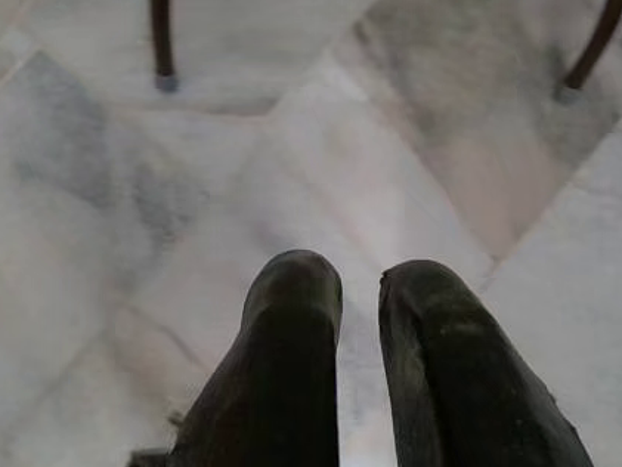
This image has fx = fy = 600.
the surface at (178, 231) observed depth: 65.3 cm
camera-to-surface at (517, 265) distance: 66.9 cm
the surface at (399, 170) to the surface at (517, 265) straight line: 17.0 cm
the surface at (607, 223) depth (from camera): 68.2 cm
